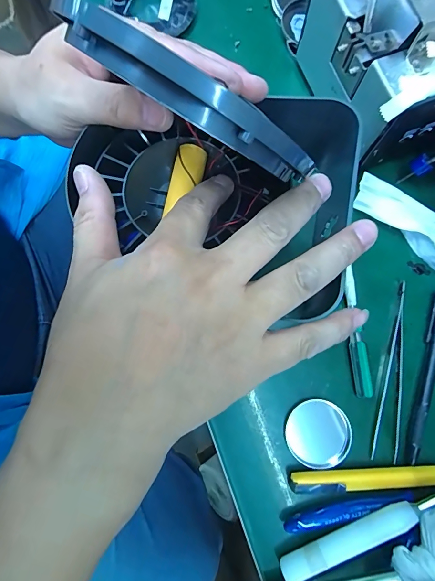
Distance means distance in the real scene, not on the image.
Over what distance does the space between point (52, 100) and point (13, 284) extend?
20.8 cm

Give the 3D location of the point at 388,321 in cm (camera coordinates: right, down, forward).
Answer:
(14.0, 2.5, 26.9)

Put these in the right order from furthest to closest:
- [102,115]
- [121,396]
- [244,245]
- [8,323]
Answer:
[8,323]
[102,115]
[244,245]
[121,396]

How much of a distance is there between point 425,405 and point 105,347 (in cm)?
23.4

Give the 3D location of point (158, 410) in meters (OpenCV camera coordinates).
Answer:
(-0.027, 0.054, 0.149)

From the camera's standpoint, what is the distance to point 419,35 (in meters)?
0.200

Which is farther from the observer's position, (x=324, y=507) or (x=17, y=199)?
(x=17, y=199)

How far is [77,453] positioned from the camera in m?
0.139

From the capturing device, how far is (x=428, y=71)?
0.213 meters

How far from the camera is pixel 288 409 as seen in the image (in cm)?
25.5

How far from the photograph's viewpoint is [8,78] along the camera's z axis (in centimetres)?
22.7

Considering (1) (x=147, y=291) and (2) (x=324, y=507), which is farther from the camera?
(2) (x=324, y=507)

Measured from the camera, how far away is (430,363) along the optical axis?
25.2cm

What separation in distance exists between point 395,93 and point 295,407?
8.88 inches

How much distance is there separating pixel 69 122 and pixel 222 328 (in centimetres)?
17.0

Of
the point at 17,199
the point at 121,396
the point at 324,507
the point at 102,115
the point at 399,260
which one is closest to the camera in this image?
the point at 121,396

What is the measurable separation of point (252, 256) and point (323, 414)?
0.497 feet

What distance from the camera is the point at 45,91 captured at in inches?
8.16

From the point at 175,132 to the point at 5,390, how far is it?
28.4 cm

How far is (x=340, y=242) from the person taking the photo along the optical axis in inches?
6.96

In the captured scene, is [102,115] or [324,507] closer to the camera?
[102,115]

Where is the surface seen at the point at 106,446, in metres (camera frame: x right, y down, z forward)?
(-0.047, 0.067, 0.141)

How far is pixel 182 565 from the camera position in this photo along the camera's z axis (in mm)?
370
